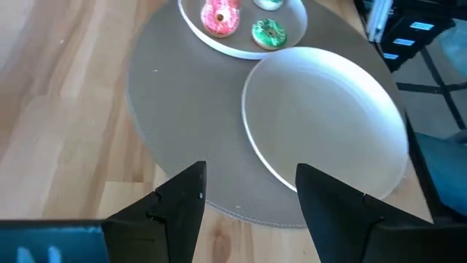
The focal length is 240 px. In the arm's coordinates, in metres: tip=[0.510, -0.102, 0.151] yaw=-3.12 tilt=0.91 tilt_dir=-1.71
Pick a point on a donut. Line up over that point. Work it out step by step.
Donut: at (268, 31)
Going straight down, the gripper lands at: (216, 227)
Error right in the image ~ 0.059 m
Error up in the image ~ 0.260 m
Image right, in the arm's axes = (cos(yaw), sin(yaw)) = (cos(-3.12), sin(-3.12)) = (-1.000, -0.022)
Image up, in the arm's axes = (-sin(yaw), cos(yaw)) = (0.022, -1.000)
Move = error right * image right + error up * image up = 0.059 * (-1.000, -0.022) + 0.260 * (0.022, -1.000) = (-0.053, -0.261) m
New position = tip + move = (0.510, -0.102) + (-0.053, -0.261) = (0.457, -0.363) m
Distance to move = sqrt((-0.053)**2 + (-0.261)**2) = 0.266 m
Already lined up (within 0.02 m)? 0.266 >= 0.02, so no
